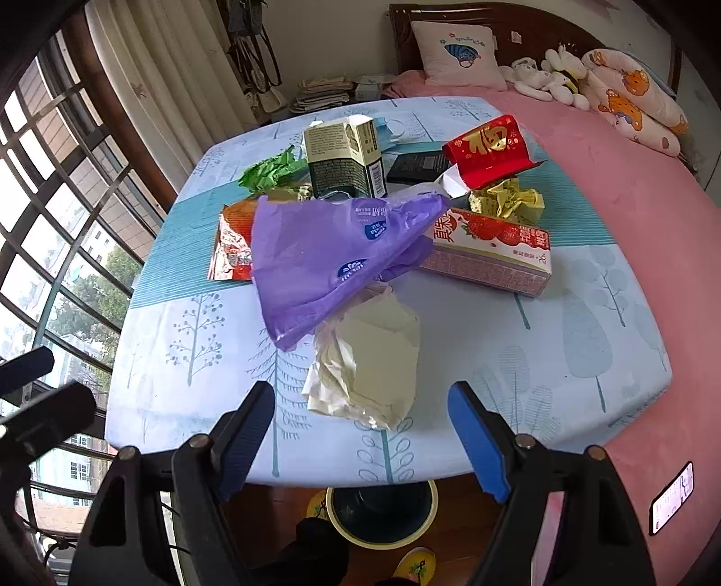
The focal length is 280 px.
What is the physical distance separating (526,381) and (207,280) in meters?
0.338

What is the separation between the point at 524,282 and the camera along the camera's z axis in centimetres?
19.6

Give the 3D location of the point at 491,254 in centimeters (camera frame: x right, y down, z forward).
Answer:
(10.0, -4.4, 19.3)

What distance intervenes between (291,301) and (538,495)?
0.467ft

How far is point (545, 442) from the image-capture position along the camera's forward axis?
0.154 meters

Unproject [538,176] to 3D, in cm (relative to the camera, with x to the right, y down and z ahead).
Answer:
(24.2, -18.4, 28.8)

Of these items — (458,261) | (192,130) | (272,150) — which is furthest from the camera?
(192,130)

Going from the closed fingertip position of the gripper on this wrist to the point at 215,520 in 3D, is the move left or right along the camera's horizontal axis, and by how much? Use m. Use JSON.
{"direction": "left", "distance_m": 0.036}

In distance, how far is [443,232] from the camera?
0.685ft

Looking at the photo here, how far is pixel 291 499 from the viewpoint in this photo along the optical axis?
0.719 metres

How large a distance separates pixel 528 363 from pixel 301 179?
0.334 meters

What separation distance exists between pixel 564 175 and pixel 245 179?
18.04 inches

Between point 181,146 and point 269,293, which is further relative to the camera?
point 181,146

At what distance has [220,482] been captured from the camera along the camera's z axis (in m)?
0.060

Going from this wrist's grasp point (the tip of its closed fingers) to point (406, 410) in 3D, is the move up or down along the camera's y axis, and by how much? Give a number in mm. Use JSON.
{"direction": "down", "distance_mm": 28}

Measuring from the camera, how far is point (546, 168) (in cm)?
29.6

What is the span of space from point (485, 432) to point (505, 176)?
232 millimetres

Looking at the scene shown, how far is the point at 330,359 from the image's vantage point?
0.475 feet

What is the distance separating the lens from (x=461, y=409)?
9.6 centimetres

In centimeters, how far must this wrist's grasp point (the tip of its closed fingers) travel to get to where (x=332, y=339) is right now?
3.3

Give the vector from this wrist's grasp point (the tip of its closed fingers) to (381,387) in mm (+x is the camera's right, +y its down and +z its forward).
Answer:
(10, 7, 23)

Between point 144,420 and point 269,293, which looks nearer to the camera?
point 269,293

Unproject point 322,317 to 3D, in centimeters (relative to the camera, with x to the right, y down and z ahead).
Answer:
(-2.0, 0.3, 14.1)

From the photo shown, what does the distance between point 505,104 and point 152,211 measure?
1.312m

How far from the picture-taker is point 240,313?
254 mm

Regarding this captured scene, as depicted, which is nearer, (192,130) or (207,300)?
(207,300)

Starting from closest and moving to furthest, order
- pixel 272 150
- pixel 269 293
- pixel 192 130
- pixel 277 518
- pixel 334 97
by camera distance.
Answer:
pixel 269 293
pixel 272 150
pixel 192 130
pixel 277 518
pixel 334 97
